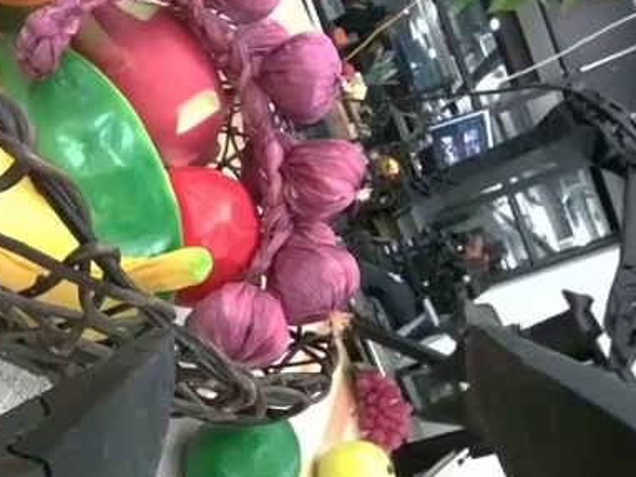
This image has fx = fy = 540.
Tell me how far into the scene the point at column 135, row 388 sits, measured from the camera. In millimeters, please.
79
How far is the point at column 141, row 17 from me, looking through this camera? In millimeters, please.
270
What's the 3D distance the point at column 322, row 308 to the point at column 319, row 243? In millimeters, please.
34
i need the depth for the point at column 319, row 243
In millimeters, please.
279
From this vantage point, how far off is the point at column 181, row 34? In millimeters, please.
277
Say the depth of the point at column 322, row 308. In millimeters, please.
267
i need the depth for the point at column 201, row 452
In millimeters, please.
284
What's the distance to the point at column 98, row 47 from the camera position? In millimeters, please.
265
